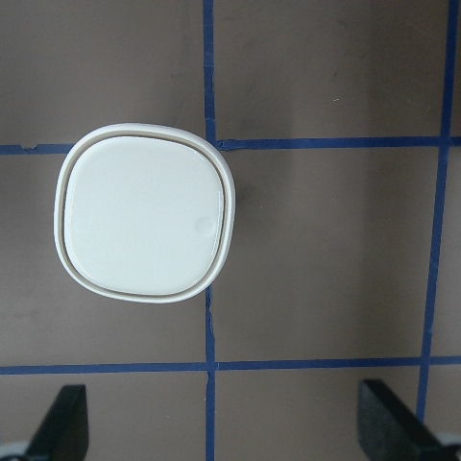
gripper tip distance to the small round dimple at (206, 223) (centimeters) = 17.1
